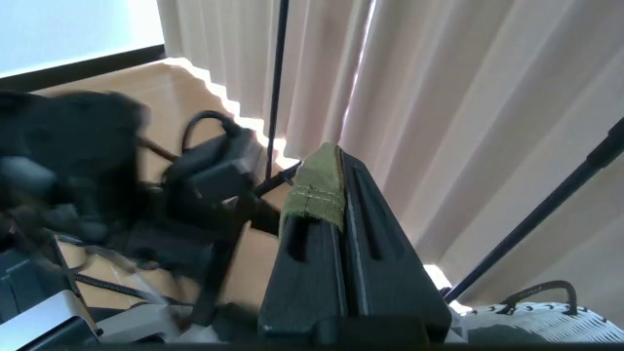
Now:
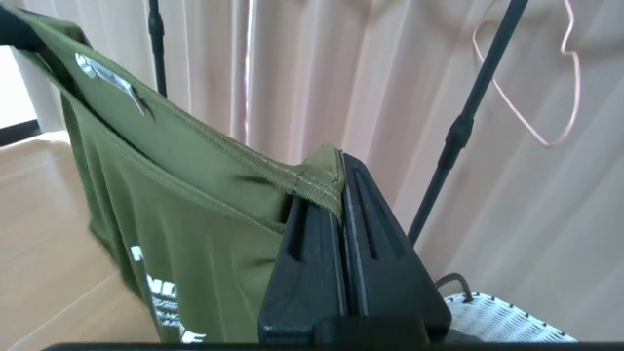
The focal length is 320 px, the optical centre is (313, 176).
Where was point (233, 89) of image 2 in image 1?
[350, 36]
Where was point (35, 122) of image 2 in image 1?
[162, 47]
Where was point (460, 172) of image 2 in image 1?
[604, 170]
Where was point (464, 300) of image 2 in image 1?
[565, 311]
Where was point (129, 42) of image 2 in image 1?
out of view
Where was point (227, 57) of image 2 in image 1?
[350, 0]
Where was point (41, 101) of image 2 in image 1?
[168, 28]
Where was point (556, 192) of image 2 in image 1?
out of view
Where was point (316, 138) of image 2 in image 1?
[429, 102]
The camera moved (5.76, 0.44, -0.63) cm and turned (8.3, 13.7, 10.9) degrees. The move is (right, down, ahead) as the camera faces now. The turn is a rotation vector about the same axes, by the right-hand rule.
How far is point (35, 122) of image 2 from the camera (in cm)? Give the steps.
Same point in image 1: (162, 47)
Lens distortion: too large to triangulate
Depth ≈ 168.7 cm
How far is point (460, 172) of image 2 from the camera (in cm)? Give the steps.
Same point in image 1: (604, 170)
Lens distortion: small
Corrected for the turn = (604, 170) rotated by (-8.3, -13.7, -10.9) degrees = (486, 174)
Parallax in x = 486 − 460 = 26 px
Pixels from centre = 486 − 313 = 173 px
Depth = (focal length × move right − pixels from centre × move ahead) / parallax = (320 × 5.76 − 173 × (-0.63)) / 26 = (1843.2 − (-108.99)) / 26 = 1952.19 / 26 = 75.1 cm
